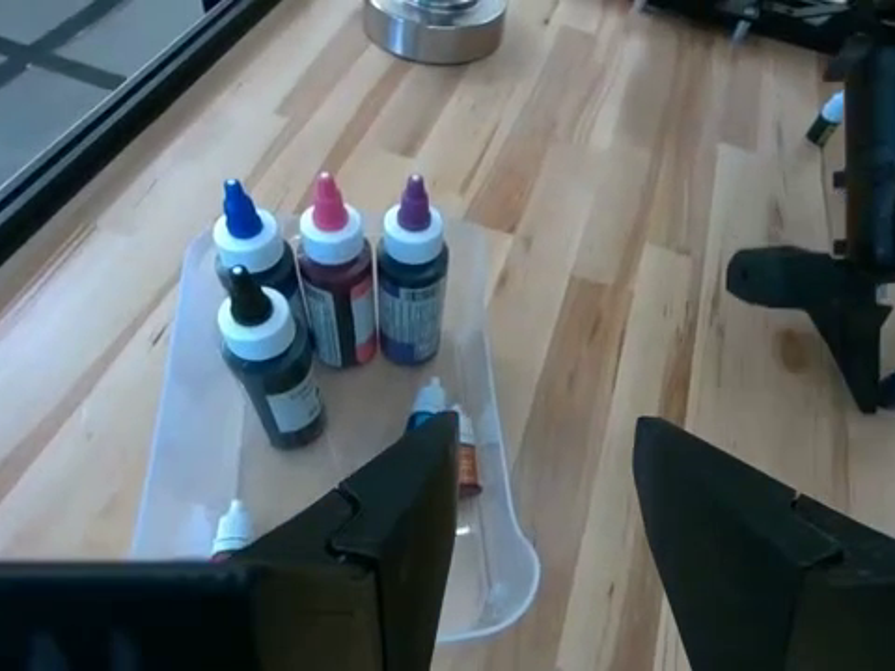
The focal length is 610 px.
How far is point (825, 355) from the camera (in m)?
0.402
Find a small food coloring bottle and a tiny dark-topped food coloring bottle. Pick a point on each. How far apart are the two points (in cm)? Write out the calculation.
Small food coloring bottle: at (414, 254), depth ~ 27.8 cm
Tiny dark-topped food coloring bottle: at (265, 347), depth ~ 24.2 cm
Offset across the image ~ 6.9 cm
Depth offset = 27.8 - 24.2 = 3.6 cm
Straight-line distance = sqrt(offset across the image**2 + depth offset**2) = sqrt(6.9**2 + 3.6**2) = 7.8 cm
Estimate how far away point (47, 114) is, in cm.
159.8
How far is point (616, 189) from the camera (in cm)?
46.7
